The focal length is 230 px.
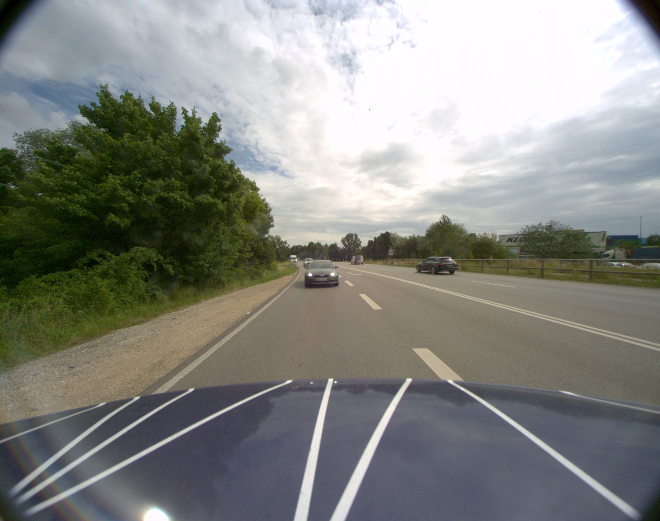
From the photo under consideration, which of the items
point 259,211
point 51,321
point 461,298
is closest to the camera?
point 51,321

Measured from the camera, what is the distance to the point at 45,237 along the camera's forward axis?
8.77 metres

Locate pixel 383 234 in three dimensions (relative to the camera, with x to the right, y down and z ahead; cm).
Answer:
(1421, -784, 6359)

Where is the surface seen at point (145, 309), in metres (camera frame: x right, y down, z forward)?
(-7.24, 1.80, 9.03)

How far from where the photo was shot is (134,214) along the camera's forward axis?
9811mm

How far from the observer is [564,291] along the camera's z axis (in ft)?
32.2

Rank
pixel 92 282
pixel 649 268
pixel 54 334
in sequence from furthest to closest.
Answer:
pixel 649 268 → pixel 92 282 → pixel 54 334

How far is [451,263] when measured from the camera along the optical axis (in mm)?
17040

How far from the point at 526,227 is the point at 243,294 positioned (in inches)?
1212

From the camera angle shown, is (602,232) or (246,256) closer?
(246,256)

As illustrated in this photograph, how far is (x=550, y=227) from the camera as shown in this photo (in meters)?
25.9

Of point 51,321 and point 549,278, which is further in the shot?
point 549,278

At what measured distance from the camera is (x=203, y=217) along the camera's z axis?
12.0 metres

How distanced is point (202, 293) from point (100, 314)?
5.30 m

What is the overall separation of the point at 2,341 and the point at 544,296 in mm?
15714

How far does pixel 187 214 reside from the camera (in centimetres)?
1147

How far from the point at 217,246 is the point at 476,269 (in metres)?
21.0

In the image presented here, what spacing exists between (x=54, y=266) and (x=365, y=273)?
20.7 m

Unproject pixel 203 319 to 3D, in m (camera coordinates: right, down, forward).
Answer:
(-3.95, 1.75, 7.18)

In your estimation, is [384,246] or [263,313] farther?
[384,246]

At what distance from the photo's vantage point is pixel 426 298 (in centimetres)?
907

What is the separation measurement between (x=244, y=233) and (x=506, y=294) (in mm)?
17732

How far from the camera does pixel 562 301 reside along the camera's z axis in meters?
7.82
